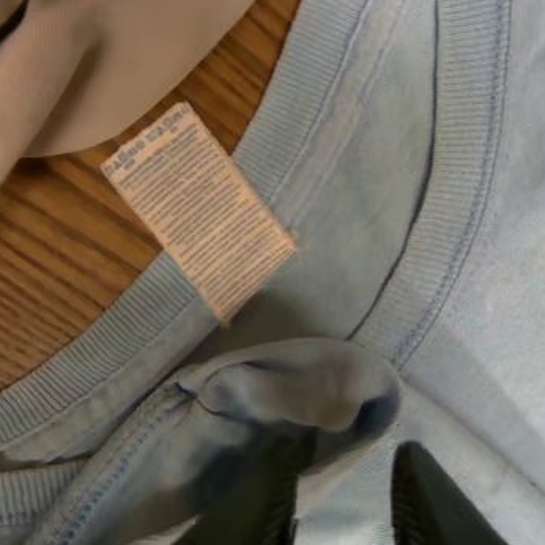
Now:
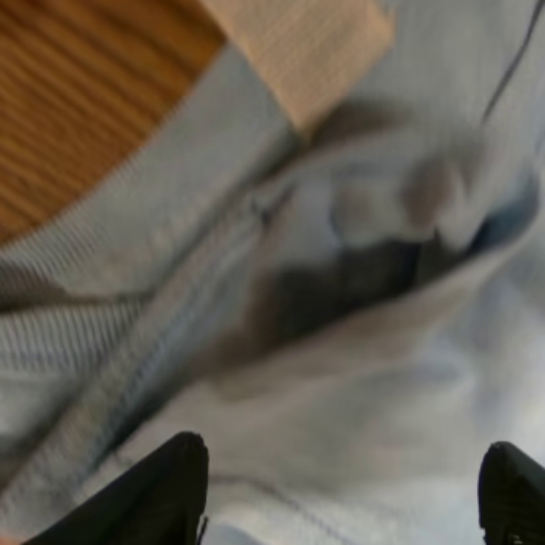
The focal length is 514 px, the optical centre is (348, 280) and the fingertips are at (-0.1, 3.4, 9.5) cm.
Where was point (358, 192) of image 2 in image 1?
[261, 385]
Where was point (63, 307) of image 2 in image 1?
[3, 474]
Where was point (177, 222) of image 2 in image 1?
[113, 394]
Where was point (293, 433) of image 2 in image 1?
out of view
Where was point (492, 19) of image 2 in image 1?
[376, 231]
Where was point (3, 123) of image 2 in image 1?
out of view
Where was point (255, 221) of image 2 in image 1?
[182, 393]
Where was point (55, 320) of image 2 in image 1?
out of view
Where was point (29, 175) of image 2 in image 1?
out of view
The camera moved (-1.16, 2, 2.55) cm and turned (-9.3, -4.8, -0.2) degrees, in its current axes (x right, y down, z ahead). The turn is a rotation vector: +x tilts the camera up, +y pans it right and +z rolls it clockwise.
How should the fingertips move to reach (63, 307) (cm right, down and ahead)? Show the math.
Match in image 1: (3, 474)
Lens distortion: small
With the camera's turn undone = (3, 474) rotated by (9.3, 4.8, 0.2) degrees = (75, 375)
Shift in y = 375 − 307 = 68 px
Pixels from centre = 375 − 280 = 95 px
Depth = (focal length × move down − pixels from centre × move ahead) ÷ shift = (514 × 2 − 95 × 2.55) ÷ 68 = (1028 − 242.25) ÷ 68 = 785.75 ÷ 68 = 11.6 cm
Right of the camera = (x − centre x) × depth ÷ focal length = (63 − 348) × 11.6 ÷ 514 = -6.4 cm
Down from the camera = (y − centre y) × depth ÷ focal length = (307 − 280) × 11.6 ÷ 514 = 0.6 cm
Offset = (right, down, depth) − fingertips = (-6.4, 0.6, 11.6) − (-0.1, 3.4, 9.5) = (-6.3, -2.8, 2.1) cm
Would the fingertips close on that exact spot? no
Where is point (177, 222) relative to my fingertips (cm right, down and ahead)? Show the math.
Match in image 1: (113, 394)
Lens distortion: small
With the camera's turn undone = (113, 394) rotated by (9.3, 4.8, 0.2) degrees = (167, 306)
Shift in y = 306 − 222 = 84 px
Pixels from centre = 306 − 280 = 26 px
Depth = (focal length × move down − pixels from centre × move ahead) ÷ shift = (514 × 2 − 26 × 2.55) ÷ 84 = (1028 − 66.3) ÷ 84 = 961.7 ÷ 84 = 11.4 cm
Right of the camera = (x − centre x) × depth ÷ focal length = (177 − 348) × 11.4 ÷ 514 = -3.8 cm
Down from the camera = (y − centre y) × depth ÷ focal length = (222 − 280) × 11.4 ÷ 514 = -1.3 cm
Offset = (right, down, depth) − fingertips = (-3.8, -1.3, 11.4) − (-0.1, 3.4, 9.5) = (-3.7, -4.7, 1.9) cm
Would the fingertips close on that exact spot? no
